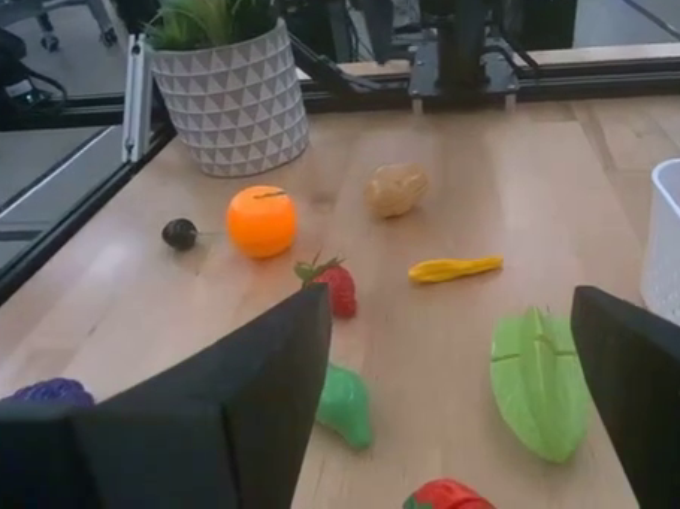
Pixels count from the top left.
### For a two-finger grasp, how wide is the orange fruit @ <260, 217> in cm?
Probably around 4.9 cm.

### Give an estimate of the distance between the strawberry @ <329, 272> and the orange fruit @ <260, 217>. (in cm)
Around 7.8 cm, point to point.

